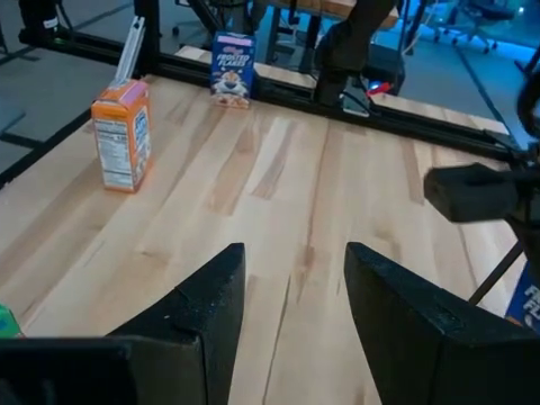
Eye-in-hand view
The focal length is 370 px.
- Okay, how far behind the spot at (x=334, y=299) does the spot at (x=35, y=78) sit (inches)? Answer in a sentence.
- In this image, the spot at (x=35, y=78) is behind the spot at (x=334, y=299) by roughly 77.8 inches.
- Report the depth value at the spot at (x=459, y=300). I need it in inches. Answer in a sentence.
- Looking through the camera, the spot at (x=459, y=300) is about 2.8 inches away.
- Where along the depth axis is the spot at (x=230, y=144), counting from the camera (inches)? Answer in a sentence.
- Looking through the camera, the spot at (x=230, y=144) is about 23.3 inches away.
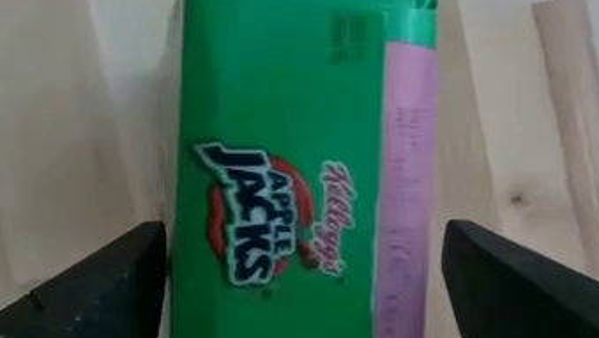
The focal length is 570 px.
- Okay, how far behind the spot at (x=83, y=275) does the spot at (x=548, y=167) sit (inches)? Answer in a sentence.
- In this image, the spot at (x=548, y=167) is behind the spot at (x=83, y=275) by roughly 6.2 inches.
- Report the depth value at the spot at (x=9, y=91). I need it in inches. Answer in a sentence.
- Looking through the camera, the spot at (x=9, y=91) is about 7.5 inches away.
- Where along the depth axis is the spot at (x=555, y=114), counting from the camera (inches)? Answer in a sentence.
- Looking through the camera, the spot at (x=555, y=114) is about 9.3 inches away.
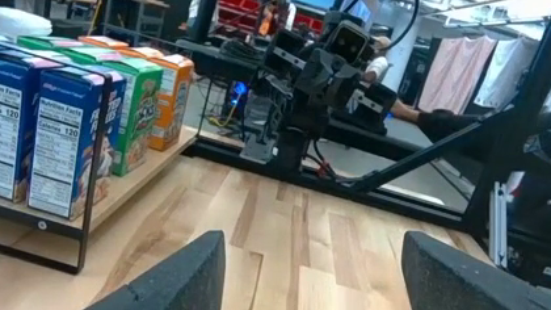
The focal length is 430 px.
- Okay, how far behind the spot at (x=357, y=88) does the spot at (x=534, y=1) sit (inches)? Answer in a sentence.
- In this image, the spot at (x=534, y=1) is behind the spot at (x=357, y=88) by roughly 125.9 inches.
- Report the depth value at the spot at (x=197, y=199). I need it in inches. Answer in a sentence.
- Looking through the camera, the spot at (x=197, y=199) is about 23.4 inches away.
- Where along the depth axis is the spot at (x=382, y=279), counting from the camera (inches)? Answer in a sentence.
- Looking through the camera, the spot at (x=382, y=279) is about 20.4 inches away.
